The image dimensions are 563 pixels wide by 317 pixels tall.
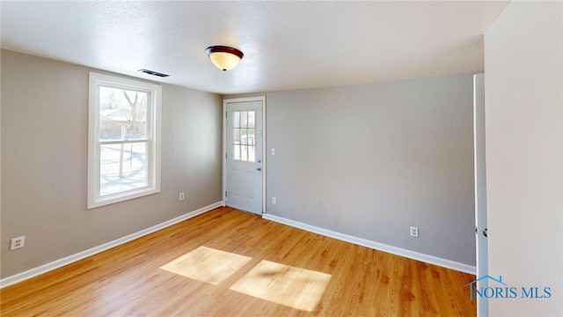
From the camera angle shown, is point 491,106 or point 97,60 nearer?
point 491,106

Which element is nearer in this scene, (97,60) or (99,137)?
(97,60)

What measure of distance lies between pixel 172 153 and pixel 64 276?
1957mm

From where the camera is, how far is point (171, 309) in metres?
2.00

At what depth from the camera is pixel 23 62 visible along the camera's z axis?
2260 millimetres

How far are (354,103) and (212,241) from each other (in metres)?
2.76

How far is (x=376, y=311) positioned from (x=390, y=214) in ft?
4.51

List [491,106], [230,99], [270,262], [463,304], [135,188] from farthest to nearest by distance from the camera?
[230,99], [135,188], [270,262], [463,304], [491,106]

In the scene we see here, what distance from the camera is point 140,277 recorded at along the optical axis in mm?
2430

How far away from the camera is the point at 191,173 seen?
4.15m

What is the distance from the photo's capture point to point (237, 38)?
176 cm

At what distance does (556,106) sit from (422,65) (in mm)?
1782

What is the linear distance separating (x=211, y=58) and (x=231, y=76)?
1.01 m

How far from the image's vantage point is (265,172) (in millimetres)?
4211

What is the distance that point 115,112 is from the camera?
3158 millimetres

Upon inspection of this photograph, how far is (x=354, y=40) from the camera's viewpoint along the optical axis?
1788 millimetres

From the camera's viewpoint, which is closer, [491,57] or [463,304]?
[491,57]

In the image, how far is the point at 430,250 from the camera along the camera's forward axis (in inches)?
112

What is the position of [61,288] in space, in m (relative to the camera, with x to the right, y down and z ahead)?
(-2.09, 1.23, 2.24)

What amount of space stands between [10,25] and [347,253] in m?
3.77

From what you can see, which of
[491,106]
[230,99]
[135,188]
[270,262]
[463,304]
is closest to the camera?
[491,106]

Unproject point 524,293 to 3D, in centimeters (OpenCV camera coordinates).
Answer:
(112, 62, 108)

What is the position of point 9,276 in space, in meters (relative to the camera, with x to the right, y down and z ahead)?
(-2.60, 1.13, 2.25)
